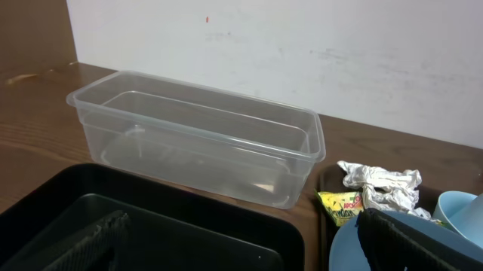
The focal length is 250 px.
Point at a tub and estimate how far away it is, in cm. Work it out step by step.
Position in the image: (204, 143)
Edge pixels: (77, 110), (314, 163)
Apparent span = sqrt((314 - 77)^2 + (163 - 110)^2) = 243 px
Real span ≈ 28.5 cm
Depth = focal length * real span / apparent span = 250 * 28.5 / 243 = 29.3 cm
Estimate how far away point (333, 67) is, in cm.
54.0
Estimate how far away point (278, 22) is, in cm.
51.4
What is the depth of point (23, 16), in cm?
51.9
